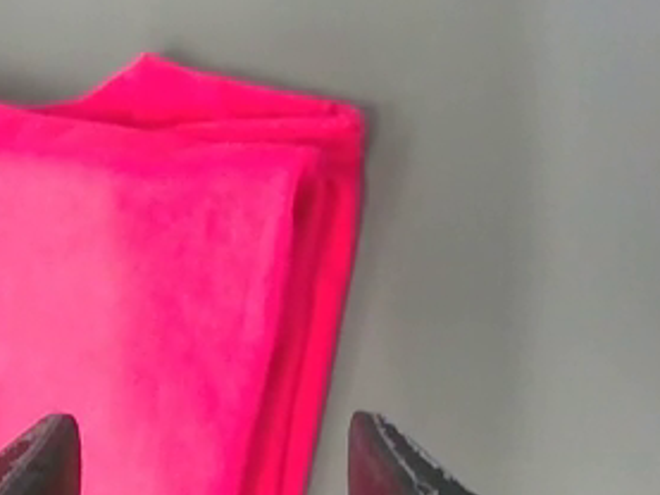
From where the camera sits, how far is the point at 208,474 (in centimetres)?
23.4

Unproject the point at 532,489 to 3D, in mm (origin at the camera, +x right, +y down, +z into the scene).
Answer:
(51, 61, 238)

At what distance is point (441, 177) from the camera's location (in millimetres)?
247

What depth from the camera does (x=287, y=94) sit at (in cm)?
25.6

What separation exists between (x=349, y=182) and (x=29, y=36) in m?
0.117

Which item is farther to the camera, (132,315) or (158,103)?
(158,103)

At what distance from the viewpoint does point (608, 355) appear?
0.765 feet

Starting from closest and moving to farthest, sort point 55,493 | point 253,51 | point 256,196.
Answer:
point 55,493, point 256,196, point 253,51

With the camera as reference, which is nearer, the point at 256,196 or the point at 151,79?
the point at 256,196

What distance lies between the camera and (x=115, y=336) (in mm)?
243

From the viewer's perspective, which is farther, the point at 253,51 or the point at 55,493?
the point at 253,51

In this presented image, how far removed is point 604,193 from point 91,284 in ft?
0.431

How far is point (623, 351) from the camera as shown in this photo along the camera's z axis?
0.761 ft

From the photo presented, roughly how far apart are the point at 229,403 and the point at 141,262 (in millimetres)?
43

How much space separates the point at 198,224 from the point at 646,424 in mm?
119

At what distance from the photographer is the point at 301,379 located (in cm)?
24.2

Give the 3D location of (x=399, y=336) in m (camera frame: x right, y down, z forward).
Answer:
(0.018, 0.024, 0.249)

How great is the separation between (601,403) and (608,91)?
76 millimetres

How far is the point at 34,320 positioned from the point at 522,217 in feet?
0.436

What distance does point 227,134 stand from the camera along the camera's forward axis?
0.818ft

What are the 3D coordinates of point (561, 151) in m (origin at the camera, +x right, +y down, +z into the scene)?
(0.056, -0.023, 0.238)

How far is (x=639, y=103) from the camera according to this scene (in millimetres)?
233

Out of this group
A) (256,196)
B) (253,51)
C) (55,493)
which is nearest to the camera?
(55,493)
